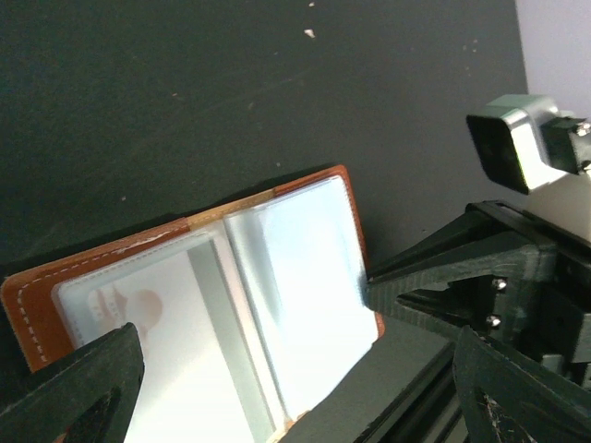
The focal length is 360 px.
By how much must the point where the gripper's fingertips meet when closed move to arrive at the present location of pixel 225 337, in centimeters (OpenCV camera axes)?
(-2.7, 0.9, 3.8)

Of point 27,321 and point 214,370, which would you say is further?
point 214,370

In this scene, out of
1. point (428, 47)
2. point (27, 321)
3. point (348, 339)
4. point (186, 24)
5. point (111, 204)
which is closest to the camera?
point (27, 321)

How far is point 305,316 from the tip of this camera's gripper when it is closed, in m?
0.07

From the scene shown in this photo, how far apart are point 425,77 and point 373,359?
0.726 feet

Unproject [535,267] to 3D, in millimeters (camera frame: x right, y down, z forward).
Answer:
(112, 20, 167)

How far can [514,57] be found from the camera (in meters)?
0.49

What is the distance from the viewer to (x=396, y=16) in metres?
0.27

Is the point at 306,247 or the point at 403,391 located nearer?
the point at 306,247

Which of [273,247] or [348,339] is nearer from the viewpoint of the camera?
[273,247]

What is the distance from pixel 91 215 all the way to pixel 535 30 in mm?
717

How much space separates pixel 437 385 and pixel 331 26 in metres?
0.27

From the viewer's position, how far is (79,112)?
11.3 cm

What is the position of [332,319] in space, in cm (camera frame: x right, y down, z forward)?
(1.8, 4.7, 17.7)

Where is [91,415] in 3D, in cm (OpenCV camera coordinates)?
(-4.6, 4.3, 8.0)

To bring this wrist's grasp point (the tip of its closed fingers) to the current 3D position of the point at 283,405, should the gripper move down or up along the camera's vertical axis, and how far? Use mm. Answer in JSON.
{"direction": "down", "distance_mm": 44}

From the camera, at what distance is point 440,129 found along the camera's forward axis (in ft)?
1.00

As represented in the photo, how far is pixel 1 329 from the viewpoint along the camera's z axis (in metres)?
0.10

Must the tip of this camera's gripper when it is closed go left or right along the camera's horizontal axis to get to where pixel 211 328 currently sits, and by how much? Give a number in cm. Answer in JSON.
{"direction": "left", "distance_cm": 3.1}

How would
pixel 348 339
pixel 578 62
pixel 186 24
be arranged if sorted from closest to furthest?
pixel 186 24 < pixel 348 339 < pixel 578 62

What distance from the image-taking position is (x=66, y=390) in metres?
0.07

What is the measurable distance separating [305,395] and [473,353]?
0.317ft

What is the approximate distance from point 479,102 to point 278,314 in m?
0.35

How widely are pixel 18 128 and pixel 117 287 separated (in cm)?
5.3

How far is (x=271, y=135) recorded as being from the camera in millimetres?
170

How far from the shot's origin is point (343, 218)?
186mm

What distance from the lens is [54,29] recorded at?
0.11 m
